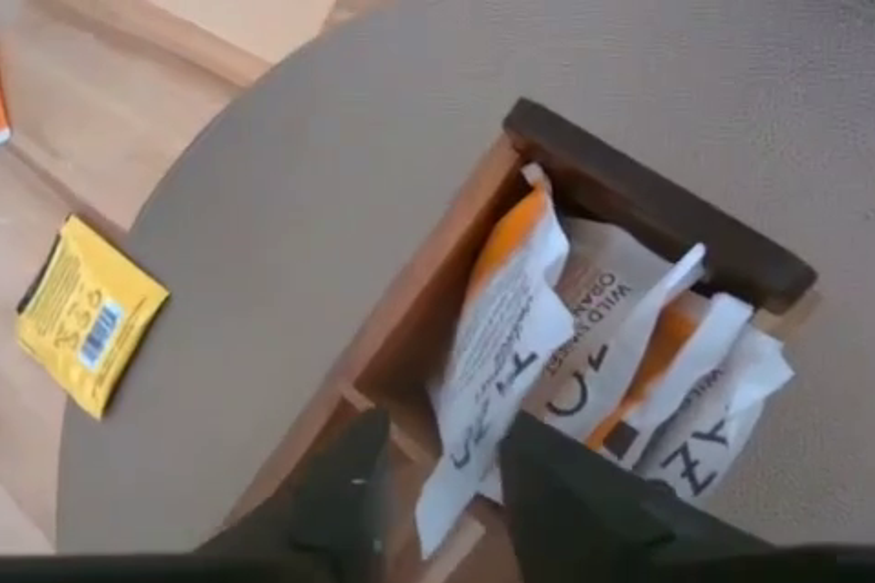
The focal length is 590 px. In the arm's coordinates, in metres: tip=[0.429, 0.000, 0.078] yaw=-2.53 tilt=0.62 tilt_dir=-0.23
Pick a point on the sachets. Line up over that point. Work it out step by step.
Sachets: pixel (581, 395)
Spot straight below the gripper: (464, 429)
Gap right in the image: about 0.022 m
Gap up in the image: about 0.007 m
Image right, in the arm's axes = (cos(yaw), sin(yaw)) = (cos(-2.53), sin(-2.53)) = (-0.819, -0.574)
Image up, in the arm's axes = (-sin(yaw), cos(yaw)) = (0.574, -0.819)
Move = gap right * image right + gap up * image up = 0.022 * (-0.819, -0.574) + 0.007 * (0.574, -0.819) = (-0.014, -0.018) m
Goal = tip + move = (0.429, 0.000) + (-0.014, -0.018) = (0.415, -0.018) m
Length of the move = sqrt((-0.014)^2 + (-0.018)^2) = 0.023 m
Lined up to begin with (within 0.02 m)? 0.023 >= 0.02, so no
